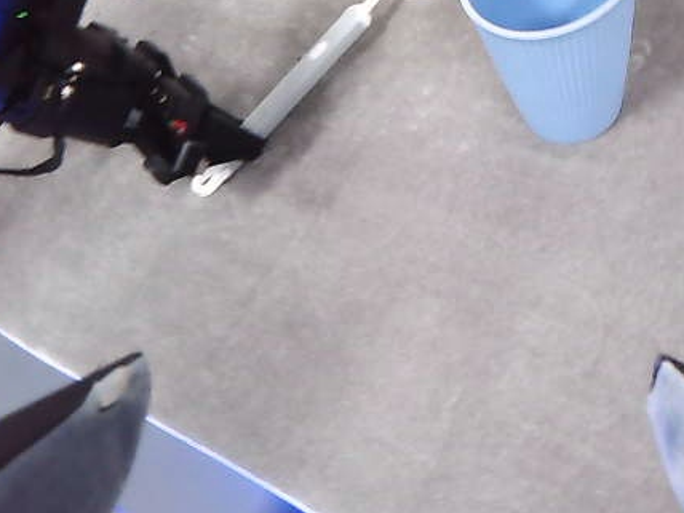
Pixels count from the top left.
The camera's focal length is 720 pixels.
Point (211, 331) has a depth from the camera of 17 in.
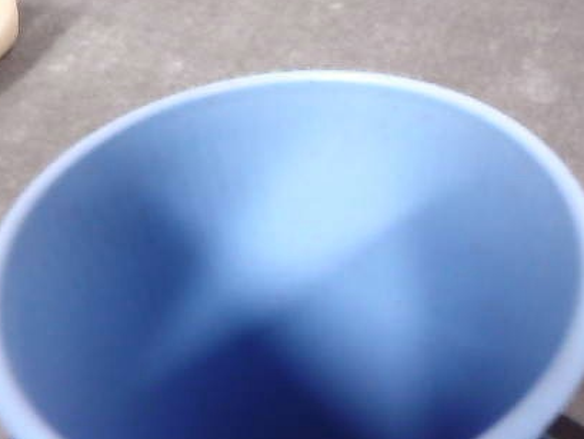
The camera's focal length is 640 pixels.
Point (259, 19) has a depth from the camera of 11 in.
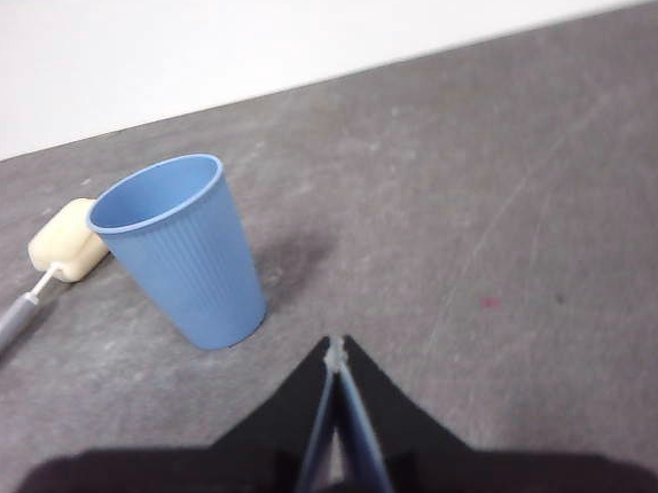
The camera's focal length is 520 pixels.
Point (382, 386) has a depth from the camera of 4 in.
